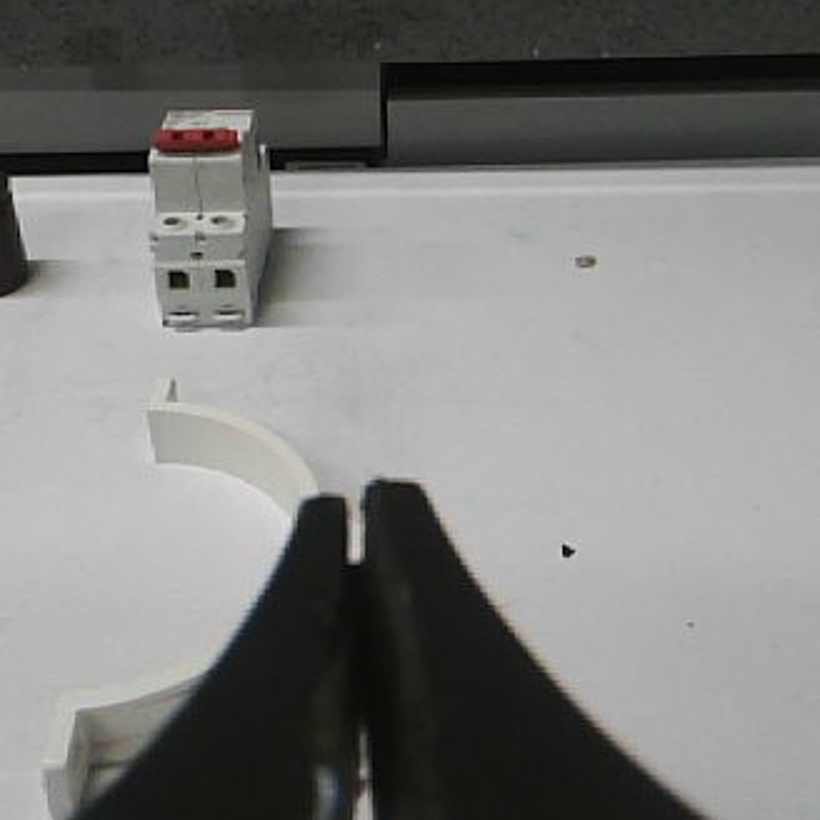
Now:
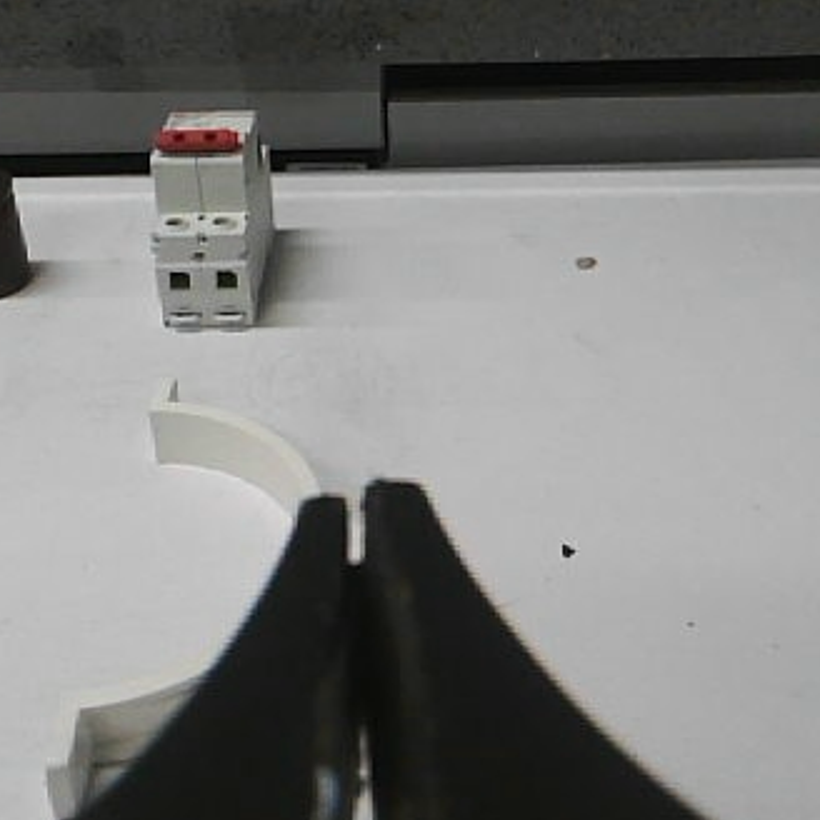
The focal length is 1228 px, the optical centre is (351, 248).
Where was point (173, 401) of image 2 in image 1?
[172, 400]
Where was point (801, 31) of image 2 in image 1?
[801, 29]
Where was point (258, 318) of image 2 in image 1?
[257, 317]
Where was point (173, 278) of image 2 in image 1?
[172, 277]
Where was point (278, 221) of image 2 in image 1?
[277, 220]
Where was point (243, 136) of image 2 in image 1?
[242, 134]
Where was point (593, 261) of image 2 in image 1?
[593, 259]
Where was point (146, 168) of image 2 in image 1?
[144, 167]
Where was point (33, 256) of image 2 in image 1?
[31, 255]
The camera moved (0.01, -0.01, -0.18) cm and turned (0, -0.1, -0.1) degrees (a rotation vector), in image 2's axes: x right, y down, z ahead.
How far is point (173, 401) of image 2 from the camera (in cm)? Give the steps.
In image 1: (172, 400)
Lens distortion: small
With the camera's turn undone = (172, 400) rotated by (0, 0.1, 0.1) degrees = (174, 400)
Disparity in x = 174 − 173 = 1 px, too small to triangulate
Depth ≈ 41.4 cm
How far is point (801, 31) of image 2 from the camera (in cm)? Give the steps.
In image 1: (801, 29)
Lens distortion: small
With the camera's turn undone = (801, 29) rotated by (0, 0.1, 0.1) degrees = (804, 30)
Disparity in x = 804 − 801 = 3 px, too small to triangulate
Depth ≈ 51.7 cm
